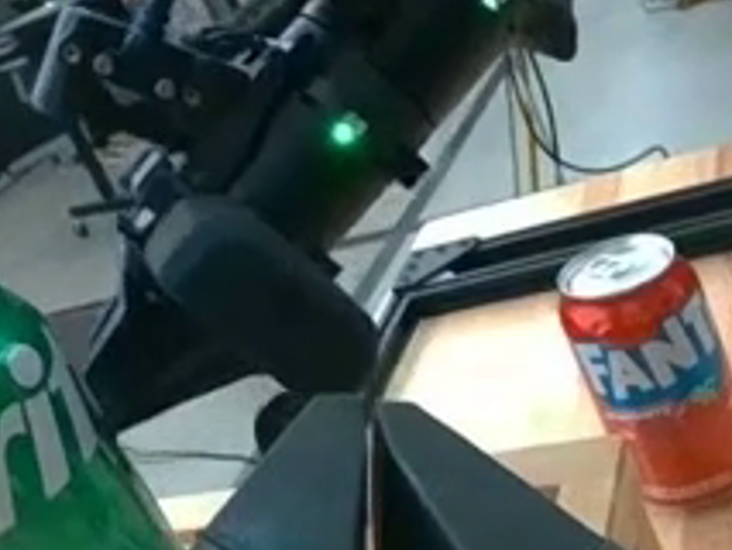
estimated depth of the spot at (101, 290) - 158 inches
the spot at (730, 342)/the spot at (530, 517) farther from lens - the spot at (730, 342)
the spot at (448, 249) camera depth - 35 inches
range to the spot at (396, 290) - 34 inches
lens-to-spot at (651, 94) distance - 137 inches
